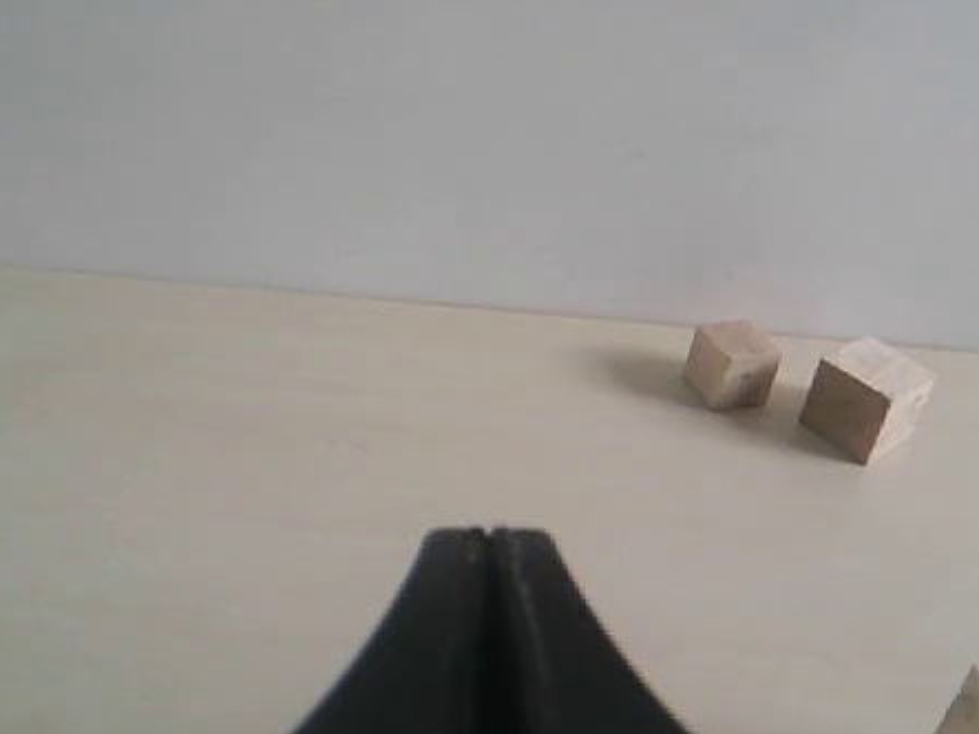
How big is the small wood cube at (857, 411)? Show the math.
Actual size ≈ 6.9 cm
Edges: (837, 447), (893, 349)
Size in the image = √((893 − 837)² + (447 − 349)²) = 113 px
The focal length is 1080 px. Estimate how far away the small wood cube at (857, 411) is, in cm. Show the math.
Depth = focal length × actual size ÷ size in the image = 1080 × 6.9 ÷ 113 = 65.9 cm
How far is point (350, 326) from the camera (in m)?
0.701
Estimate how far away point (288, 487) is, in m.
0.569
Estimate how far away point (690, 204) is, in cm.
70.0
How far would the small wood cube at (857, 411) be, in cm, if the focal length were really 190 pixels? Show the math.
Depth = focal length × actual size ÷ size in the image = 190 × 6.9 ÷ 113 = 11.6 cm
